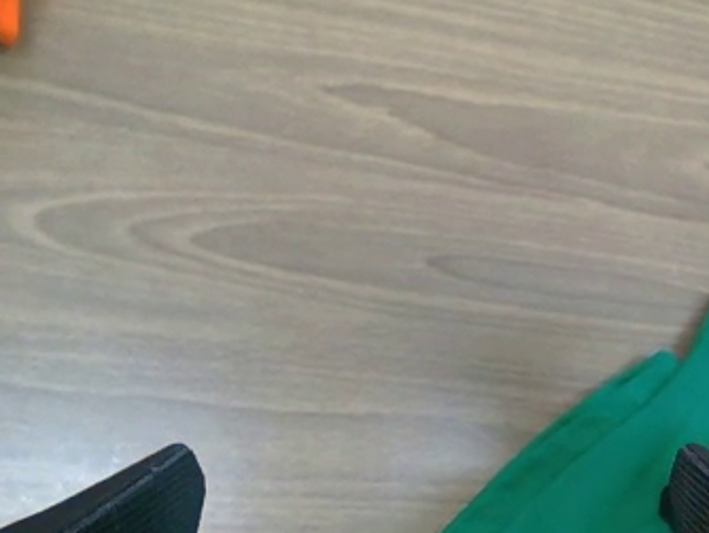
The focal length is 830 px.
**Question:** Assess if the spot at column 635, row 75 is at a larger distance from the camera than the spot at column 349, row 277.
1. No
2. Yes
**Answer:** 2.

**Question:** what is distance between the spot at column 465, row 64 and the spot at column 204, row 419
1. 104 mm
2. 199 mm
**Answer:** 2.

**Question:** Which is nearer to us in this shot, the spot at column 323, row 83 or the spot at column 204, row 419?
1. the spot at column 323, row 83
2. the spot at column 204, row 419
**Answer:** 2.

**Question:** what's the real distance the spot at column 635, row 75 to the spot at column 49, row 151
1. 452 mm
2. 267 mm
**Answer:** 2.

